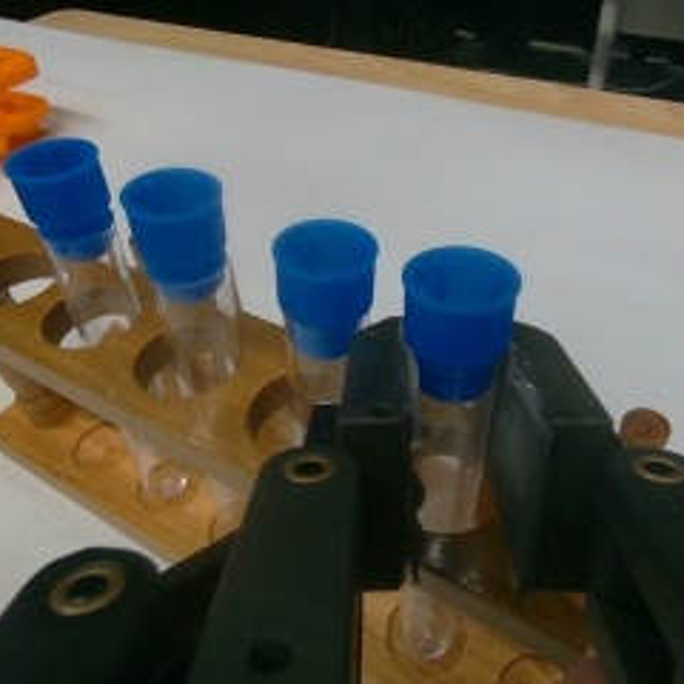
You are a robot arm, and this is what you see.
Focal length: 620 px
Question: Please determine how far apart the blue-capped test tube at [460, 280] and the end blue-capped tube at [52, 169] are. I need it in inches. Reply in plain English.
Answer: The blue-capped test tube at [460, 280] and the end blue-capped tube at [52, 169] are 3.4 in apart.

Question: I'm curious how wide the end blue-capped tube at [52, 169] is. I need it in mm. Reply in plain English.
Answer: The span of the end blue-capped tube at [52, 169] from edge to edge is 15 mm.

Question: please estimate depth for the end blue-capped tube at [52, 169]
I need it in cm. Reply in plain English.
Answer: From where the picture was taken, the end blue-capped tube at [52, 169] is about 11.7 cm away.

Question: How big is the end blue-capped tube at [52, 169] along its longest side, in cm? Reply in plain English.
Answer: In real life, the end blue-capped tube at [52, 169] is about 2.4 cm long.

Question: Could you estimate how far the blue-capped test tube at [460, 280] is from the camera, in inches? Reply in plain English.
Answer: Looking through the camera, the blue-capped test tube at [460, 280] is about 2.9 in away.

